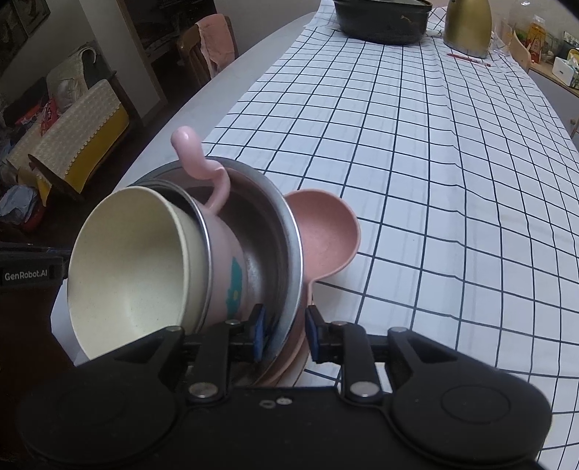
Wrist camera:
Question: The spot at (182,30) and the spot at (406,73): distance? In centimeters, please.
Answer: Around 307.4 cm

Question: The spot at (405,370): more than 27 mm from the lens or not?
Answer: Yes

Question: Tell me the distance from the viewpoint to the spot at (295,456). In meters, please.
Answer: Around 0.036 m

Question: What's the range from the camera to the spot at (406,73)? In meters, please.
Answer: Around 0.427 m

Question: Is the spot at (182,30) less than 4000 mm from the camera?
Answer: Yes

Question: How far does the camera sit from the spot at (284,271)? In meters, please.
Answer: Around 0.142 m

